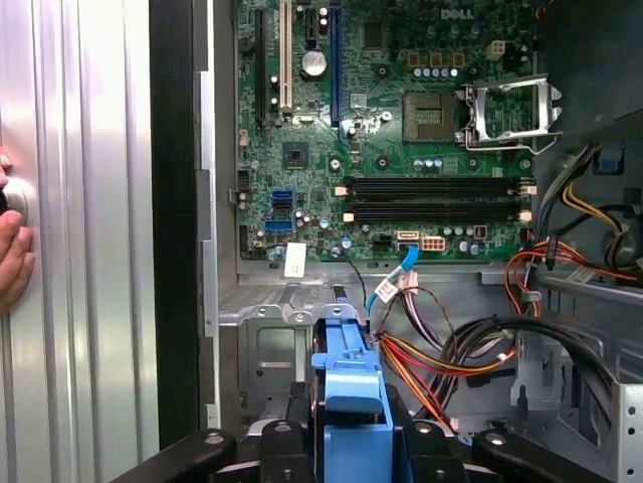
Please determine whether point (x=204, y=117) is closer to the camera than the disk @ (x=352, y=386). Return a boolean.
false

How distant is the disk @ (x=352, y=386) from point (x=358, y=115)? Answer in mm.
roughly 253 millimeters

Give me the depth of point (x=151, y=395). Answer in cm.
The depth is 35.6 centimeters.

